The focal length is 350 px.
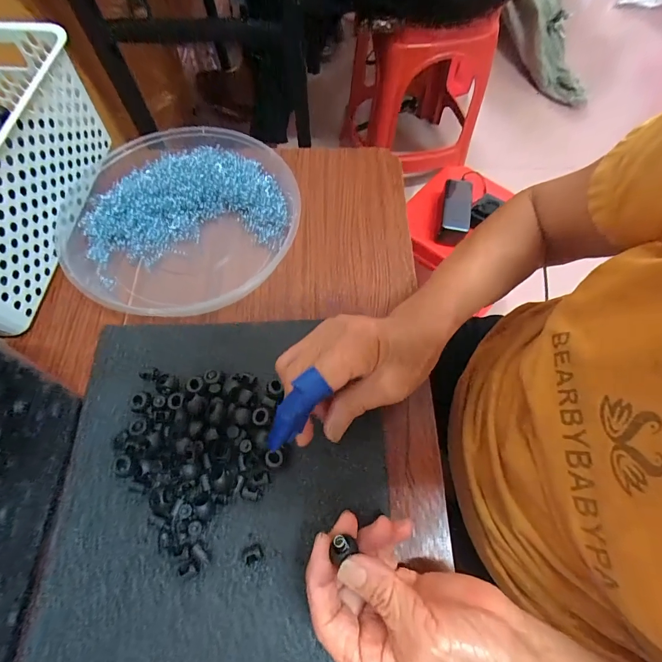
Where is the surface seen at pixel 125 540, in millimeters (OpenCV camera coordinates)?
(-148, 151, 254)

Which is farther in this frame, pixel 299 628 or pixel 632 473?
pixel 299 628

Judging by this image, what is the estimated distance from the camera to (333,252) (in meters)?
0.381

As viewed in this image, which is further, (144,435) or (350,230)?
(350,230)

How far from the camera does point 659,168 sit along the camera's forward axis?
0.216 metres

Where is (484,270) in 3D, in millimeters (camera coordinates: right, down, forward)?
(125, -49, 289)

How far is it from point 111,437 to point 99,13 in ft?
2.413

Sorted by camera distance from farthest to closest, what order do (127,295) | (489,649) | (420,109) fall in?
(420,109) → (127,295) → (489,649)

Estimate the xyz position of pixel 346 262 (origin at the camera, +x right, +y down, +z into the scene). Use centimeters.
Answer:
(1.7, -7.3, 37.3)

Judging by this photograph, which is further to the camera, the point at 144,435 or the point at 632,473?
the point at 144,435

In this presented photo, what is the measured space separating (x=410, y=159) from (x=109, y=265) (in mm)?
868

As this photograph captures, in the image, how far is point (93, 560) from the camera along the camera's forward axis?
252 mm

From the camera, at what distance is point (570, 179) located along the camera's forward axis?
306 mm

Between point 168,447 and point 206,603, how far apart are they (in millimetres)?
109

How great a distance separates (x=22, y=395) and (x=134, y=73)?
0.740 metres

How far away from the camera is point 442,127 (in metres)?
1.181

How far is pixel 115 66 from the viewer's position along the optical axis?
26.60 inches

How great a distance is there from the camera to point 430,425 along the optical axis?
12.18 inches

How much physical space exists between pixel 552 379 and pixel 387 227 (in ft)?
0.737

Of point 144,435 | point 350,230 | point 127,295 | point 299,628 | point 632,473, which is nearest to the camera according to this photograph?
point 632,473

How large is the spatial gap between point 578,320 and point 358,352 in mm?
166

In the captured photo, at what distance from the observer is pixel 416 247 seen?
0.690m

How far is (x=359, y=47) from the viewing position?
0.836m
